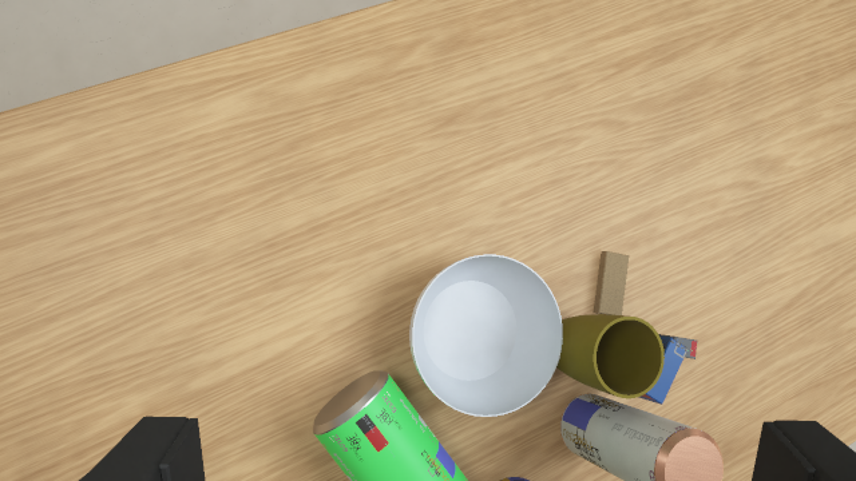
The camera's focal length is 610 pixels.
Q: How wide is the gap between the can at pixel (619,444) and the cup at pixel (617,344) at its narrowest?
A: around 0.6 inches
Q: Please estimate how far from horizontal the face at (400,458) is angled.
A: around 6 deg
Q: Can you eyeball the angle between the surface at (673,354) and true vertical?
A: around 89 deg
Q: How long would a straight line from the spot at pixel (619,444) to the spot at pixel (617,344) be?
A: around 3.5 inches
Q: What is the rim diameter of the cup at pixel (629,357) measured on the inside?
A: around 2.1 inches
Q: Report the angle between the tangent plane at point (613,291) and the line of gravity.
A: around 90 deg
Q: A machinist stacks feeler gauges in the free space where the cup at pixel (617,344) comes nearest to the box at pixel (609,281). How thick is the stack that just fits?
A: around 0.5 inches
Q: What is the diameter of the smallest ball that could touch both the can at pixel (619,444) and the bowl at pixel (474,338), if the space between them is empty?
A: around 1.9 inches
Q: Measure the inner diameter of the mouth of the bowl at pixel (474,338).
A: around 4.6 inches
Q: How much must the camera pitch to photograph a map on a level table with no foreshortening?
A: around 16 deg
